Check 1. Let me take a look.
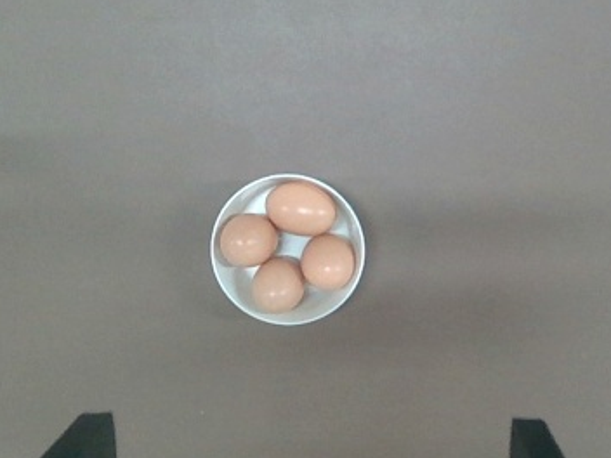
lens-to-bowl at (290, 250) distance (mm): 559
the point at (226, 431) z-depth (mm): 608
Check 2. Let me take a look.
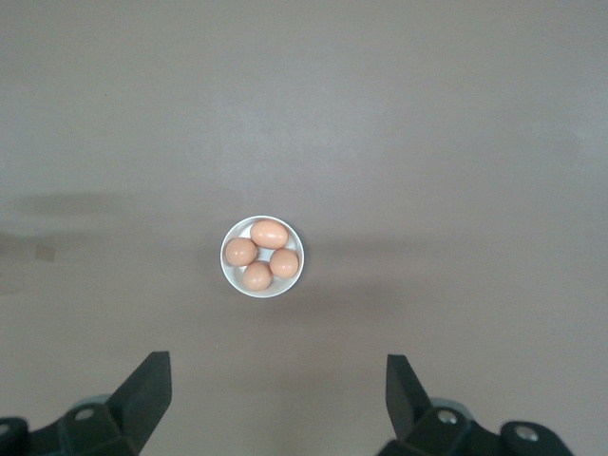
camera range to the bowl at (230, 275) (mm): 541
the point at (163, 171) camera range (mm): 556
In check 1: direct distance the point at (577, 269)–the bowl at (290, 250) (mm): 244
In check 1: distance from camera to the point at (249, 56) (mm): 548
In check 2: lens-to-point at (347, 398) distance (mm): 606
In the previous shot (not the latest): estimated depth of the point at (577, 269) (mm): 559
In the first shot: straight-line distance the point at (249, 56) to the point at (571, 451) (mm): 443
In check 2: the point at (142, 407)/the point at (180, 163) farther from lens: point at (180, 163)
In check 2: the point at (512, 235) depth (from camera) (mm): 576
